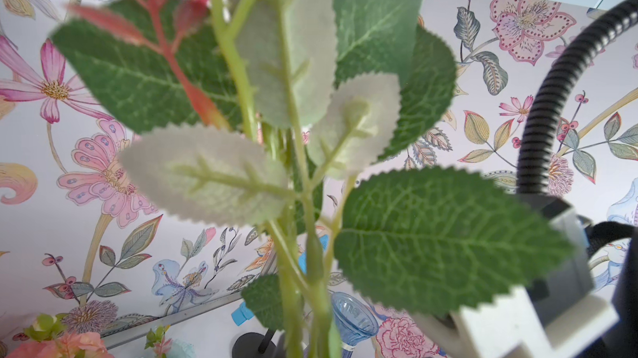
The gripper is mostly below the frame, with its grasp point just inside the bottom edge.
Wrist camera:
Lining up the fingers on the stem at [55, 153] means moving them 27.1 cm left and 0.2 cm up.
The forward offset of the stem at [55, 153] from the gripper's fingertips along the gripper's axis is 21.3 cm.
